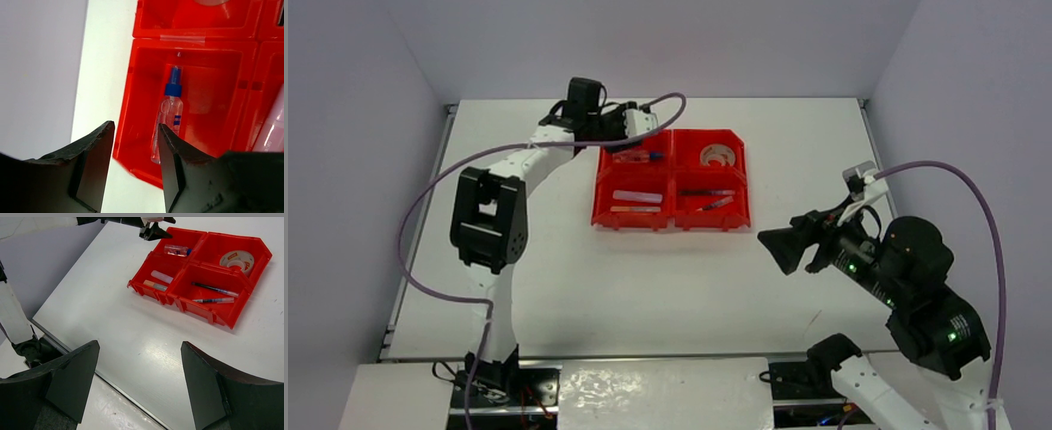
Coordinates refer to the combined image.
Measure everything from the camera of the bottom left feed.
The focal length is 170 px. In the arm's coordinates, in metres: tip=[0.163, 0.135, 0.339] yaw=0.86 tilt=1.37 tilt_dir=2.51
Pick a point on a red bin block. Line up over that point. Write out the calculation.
Red bin block: pixel (213, 315)
Where the gripper would land: (193, 389)
Gap right in the image ≈ 0.074 m
Gap up in the image ≈ 0.158 m
Image right, in the arm's axes = (cos(yaw), sin(yaw)) = (cos(0.86), sin(0.86)) = (0.652, 0.758)
Image up, in the arm's axes = (-sin(yaw), cos(yaw)) = (-0.758, 0.652)
Move = gap right * image right + gap up * image up = 0.074 * (0.652, 0.758) + 0.158 * (-0.758, 0.652) = (-0.072, 0.159) m
Target = tip + move = (0.163, 0.135) + (-0.072, 0.159) = (0.091, 0.294) m
Length of the move = sqrt((-0.072)^2 + 0.159^2) = 0.175 m
Lined up before moving (within 0.02 m)? 0.175 >= 0.02, so no
